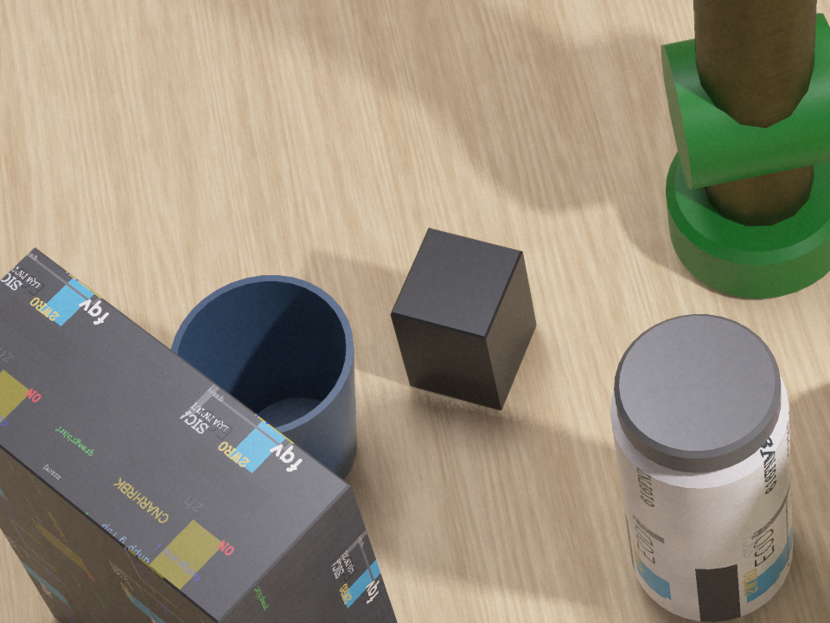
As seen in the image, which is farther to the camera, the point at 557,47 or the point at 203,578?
the point at 557,47

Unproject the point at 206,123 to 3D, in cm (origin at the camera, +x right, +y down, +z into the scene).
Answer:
(-9.7, -8.7, 120.7)

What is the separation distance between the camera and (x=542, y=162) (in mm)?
1170

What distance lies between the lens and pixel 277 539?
0.85m

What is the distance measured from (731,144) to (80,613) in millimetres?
317

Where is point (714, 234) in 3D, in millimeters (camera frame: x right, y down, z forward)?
(126, -33, 1096)

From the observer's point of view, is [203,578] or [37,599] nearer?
[203,578]

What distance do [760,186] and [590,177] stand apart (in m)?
0.11

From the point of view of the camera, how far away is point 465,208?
1.16m

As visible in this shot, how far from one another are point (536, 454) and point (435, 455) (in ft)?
0.14

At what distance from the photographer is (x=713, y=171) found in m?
1.04

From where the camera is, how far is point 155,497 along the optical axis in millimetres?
868

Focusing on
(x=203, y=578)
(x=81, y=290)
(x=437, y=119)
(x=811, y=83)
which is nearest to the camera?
(x=203, y=578)

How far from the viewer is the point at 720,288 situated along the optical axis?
1115 mm

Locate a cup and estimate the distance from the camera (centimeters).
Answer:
(281,360), 109.9 centimeters

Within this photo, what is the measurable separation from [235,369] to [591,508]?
160mm

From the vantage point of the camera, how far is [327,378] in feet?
3.60

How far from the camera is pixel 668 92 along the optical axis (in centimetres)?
107.1
